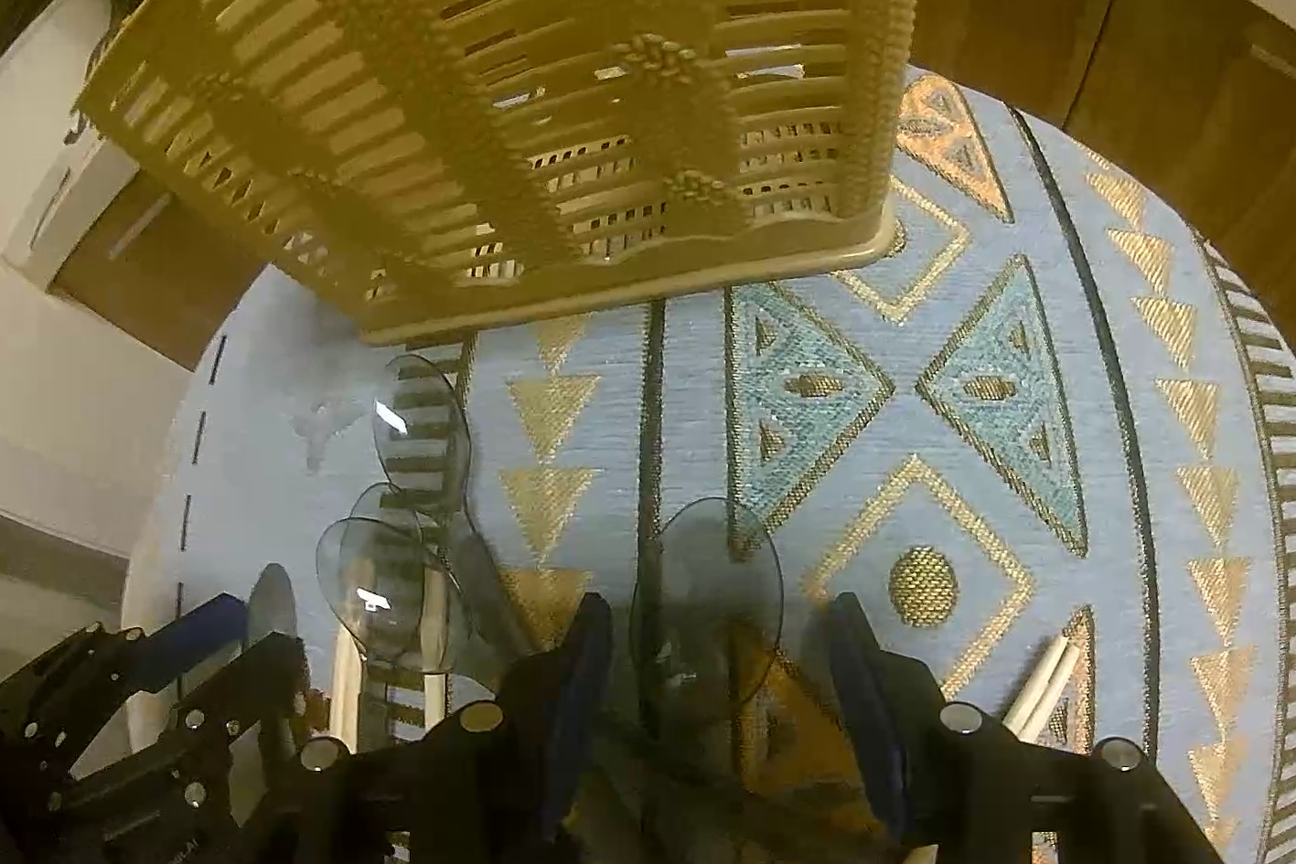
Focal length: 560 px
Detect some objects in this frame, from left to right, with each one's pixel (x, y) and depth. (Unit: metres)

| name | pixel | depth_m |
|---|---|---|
| wooden chopstick | [346, 688] | 0.138 |
| wooden chopstick | [433, 623] | 0.141 |

